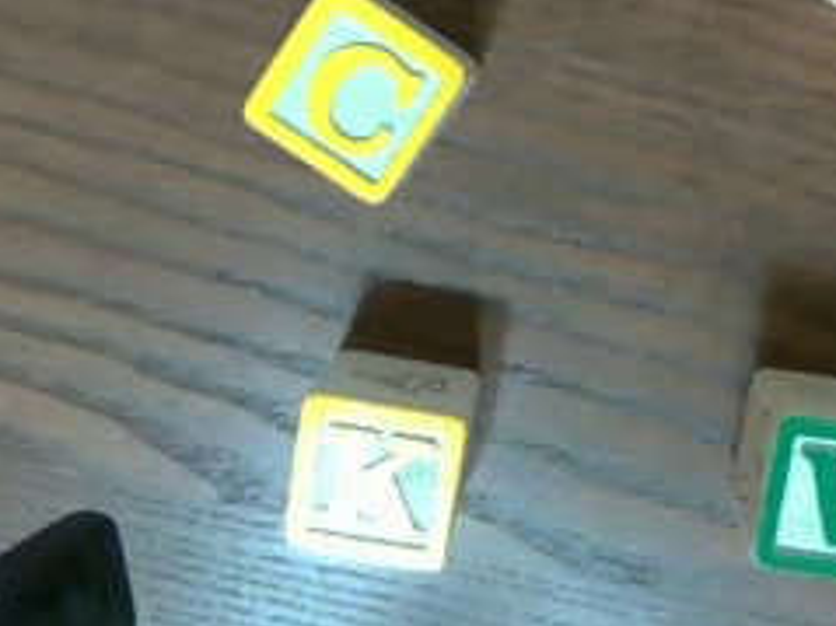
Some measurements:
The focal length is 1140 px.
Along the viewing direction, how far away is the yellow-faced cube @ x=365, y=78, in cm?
19.9 cm
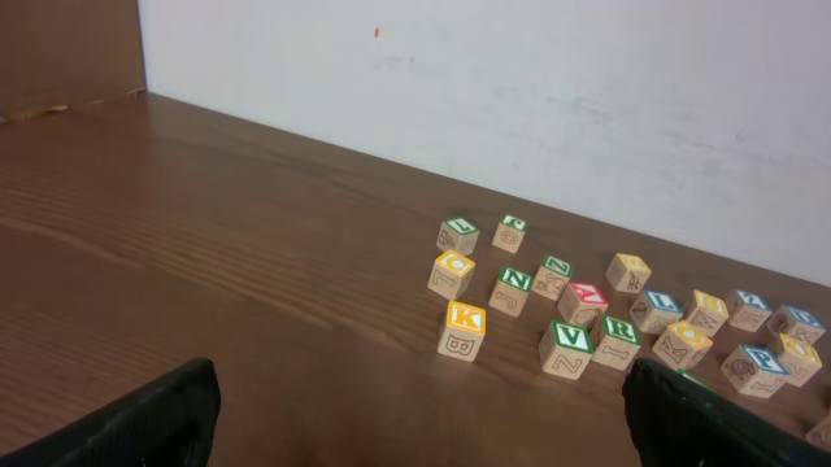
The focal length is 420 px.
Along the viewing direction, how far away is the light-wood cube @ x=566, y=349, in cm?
32.0 cm
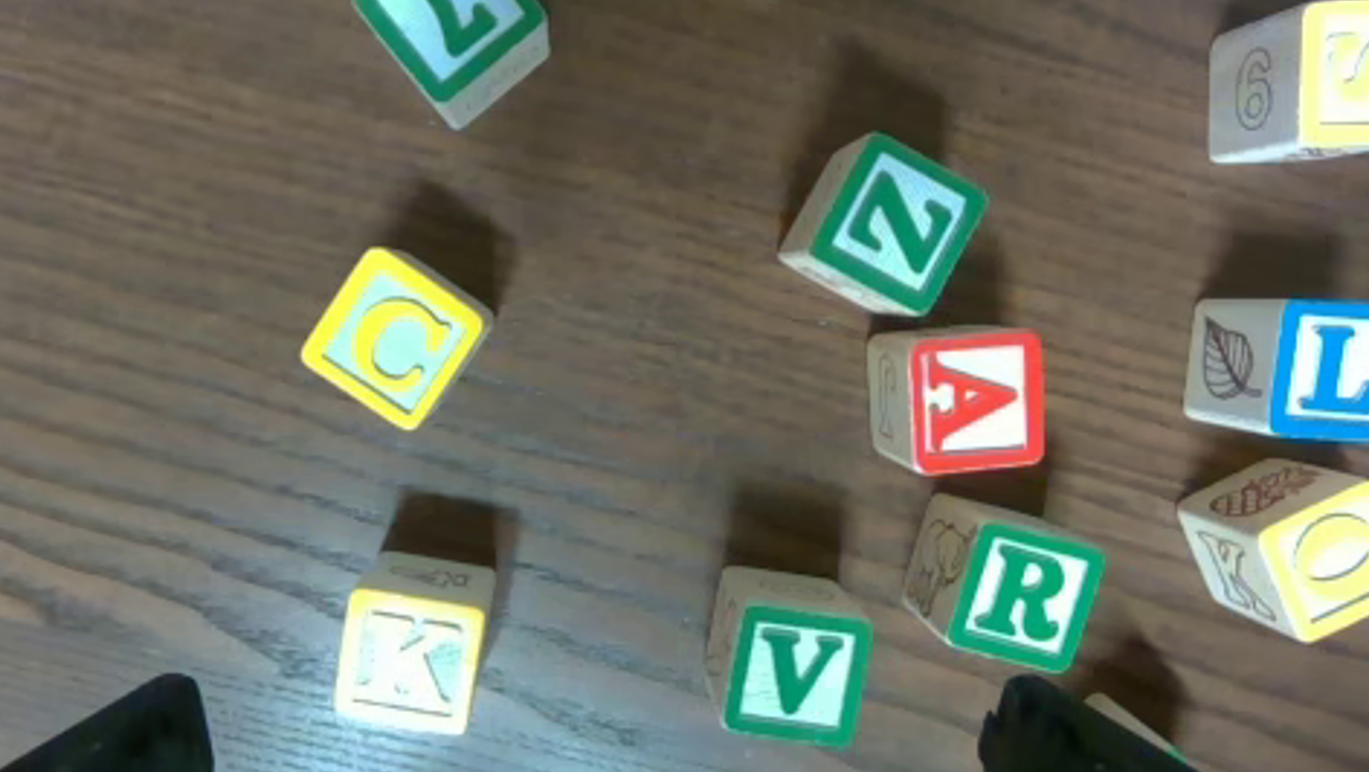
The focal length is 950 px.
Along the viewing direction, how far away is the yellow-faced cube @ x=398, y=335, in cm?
20.0 cm
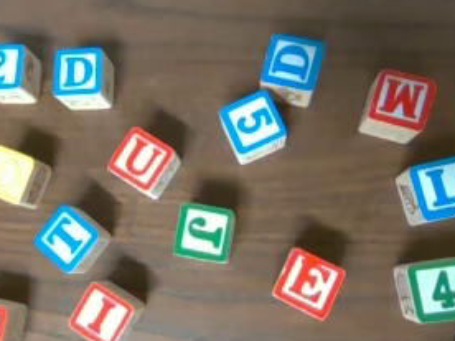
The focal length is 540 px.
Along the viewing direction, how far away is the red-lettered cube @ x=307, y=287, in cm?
28.5 cm
